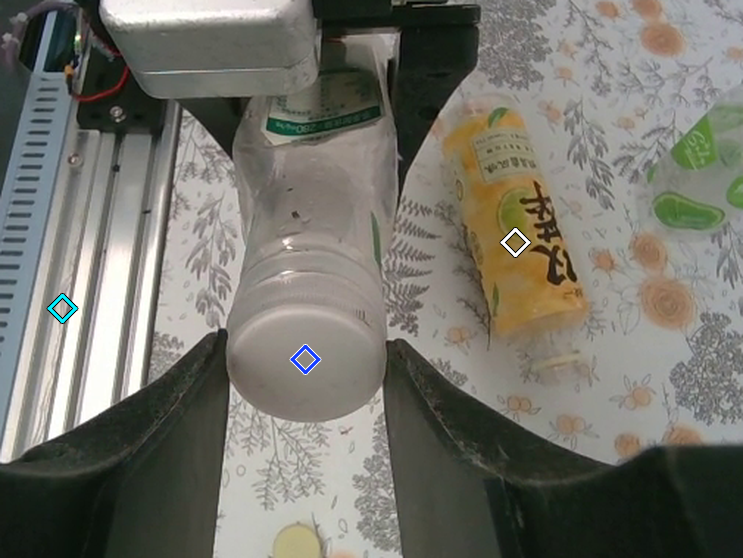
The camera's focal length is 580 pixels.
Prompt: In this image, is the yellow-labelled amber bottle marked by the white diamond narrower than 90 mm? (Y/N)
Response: Y

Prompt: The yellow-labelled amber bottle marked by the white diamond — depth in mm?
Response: It's roughly 382 mm from the lens.

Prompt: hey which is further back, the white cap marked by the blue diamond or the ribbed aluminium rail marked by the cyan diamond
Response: The ribbed aluminium rail sits farther back.

